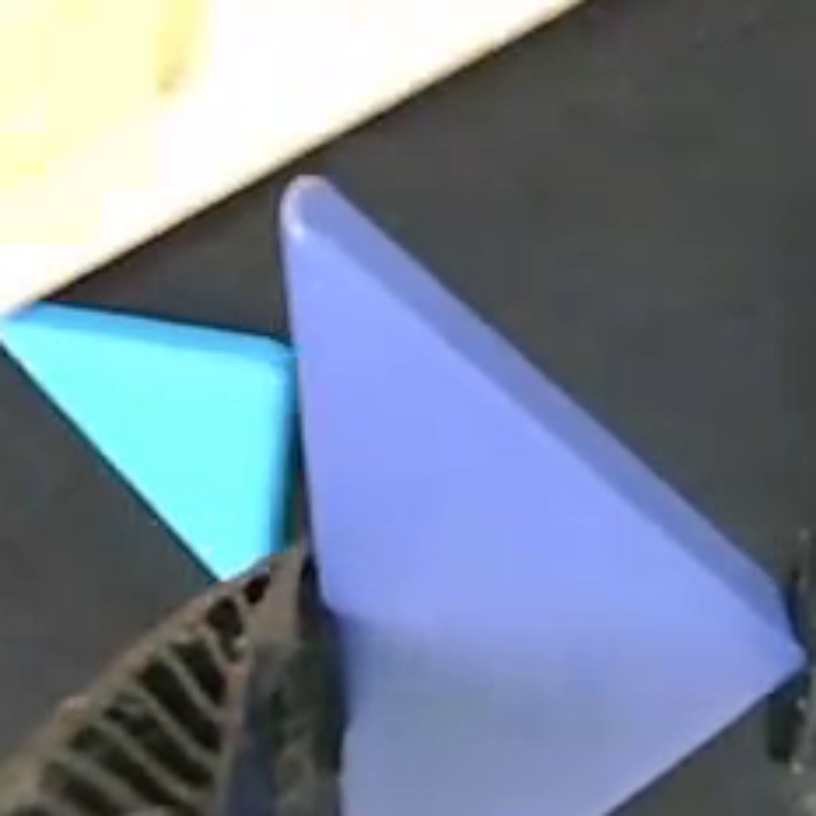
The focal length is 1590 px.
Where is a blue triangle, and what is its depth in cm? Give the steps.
Pixel: (187, 404)
Edges: (109, 464), (244, 337)
Apparent size = √((244 − 109)² + (464 − 337)²) = 185 px
Physical size ≈ 2.2 cm
Distance from the camera = focal length × physical size ÷ apparent size = 1590 × 2.2 ÷ 185 = 18.9 cm
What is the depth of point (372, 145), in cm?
17.7
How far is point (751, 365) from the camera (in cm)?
19.0
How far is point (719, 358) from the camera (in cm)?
18.9
